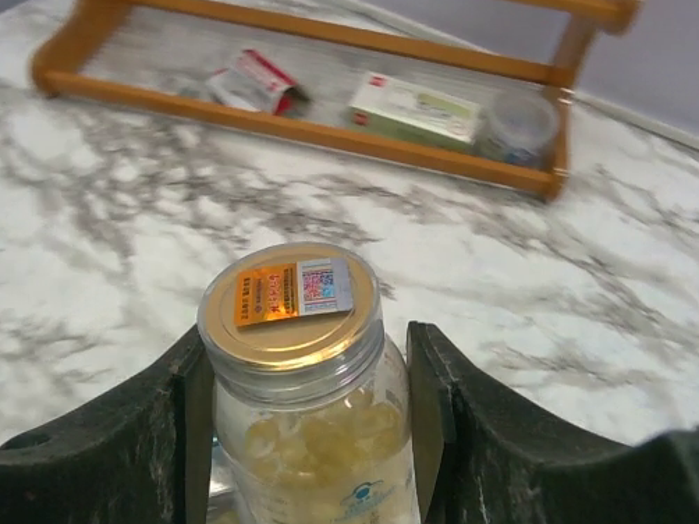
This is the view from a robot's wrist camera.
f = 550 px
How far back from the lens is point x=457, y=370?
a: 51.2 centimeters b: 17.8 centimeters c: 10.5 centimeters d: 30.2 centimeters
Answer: c
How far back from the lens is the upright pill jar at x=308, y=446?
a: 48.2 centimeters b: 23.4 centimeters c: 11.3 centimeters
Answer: c
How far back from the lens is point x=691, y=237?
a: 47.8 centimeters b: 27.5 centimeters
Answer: a
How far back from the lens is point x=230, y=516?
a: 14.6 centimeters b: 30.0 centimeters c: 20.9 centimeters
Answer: b
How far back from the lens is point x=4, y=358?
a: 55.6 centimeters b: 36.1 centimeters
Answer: b
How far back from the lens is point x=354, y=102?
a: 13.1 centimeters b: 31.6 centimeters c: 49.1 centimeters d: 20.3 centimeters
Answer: c
